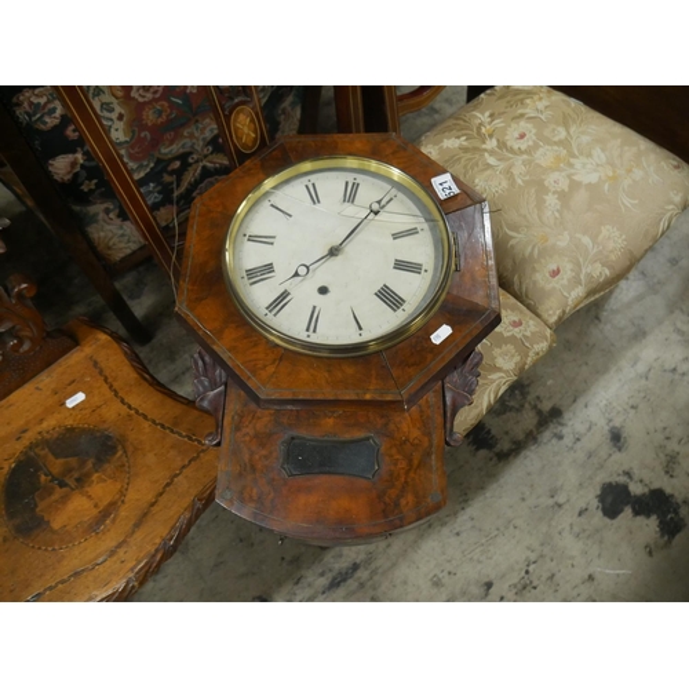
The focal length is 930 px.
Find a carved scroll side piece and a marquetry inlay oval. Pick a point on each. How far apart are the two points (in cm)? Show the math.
Carved scroll side piece: pixel (460, 393), depth ≈ 129.2 cm
Marquetry inlay oval: pixel (244, 128), depth ≈ 137.8 cm
Gap in the image plane ≈ 49.7 cm
Depth gap = 137.8 - 129.2 = 8.6 cm
Straight-line distance = √(gap in the image plane² + depth gap²) = √(49.7² + 8.6²) = 50.4 cm
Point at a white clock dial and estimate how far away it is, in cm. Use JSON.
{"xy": [338, 256], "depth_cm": 122.4}
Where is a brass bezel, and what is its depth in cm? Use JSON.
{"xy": [354, 346], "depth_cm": 116.2}
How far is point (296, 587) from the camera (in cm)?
168.1
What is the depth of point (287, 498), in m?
1.22
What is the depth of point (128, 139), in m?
1.54
